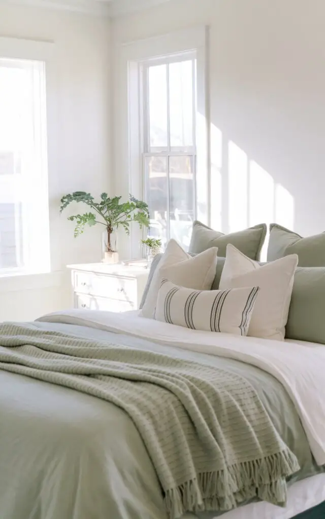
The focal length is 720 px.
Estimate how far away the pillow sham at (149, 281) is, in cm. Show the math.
Edges: (161, 253), (139, 309)
True size ≈ 33.0 cm
Apparent size = √((161 − 139)² + (309 − 253)²) = 60 px
Depth = focal length × true size ÷ apparent size = 720 × 33.0 ÷ 60 = 396.0 cm
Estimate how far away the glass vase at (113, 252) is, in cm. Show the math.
Edges: (106, 230), (106, 263)
True size ≈ 24.7 cm
Apparent size = 263 − 230 = 33 px
Depth = focal length × true size ÷ apparent size = 720 × 24.7 ÷ 33 = 538.9 cm
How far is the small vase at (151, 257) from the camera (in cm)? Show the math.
Edges: (151, 247), (150, 267)
True size ≈ 13.8 cm
Apparent size = √((151 − 150)² + (267 − 247)²) = 20 px
Depth = focal length × true size ÷ apparent size = 720 × 13.8 ÷ 20 = 496.8 cm
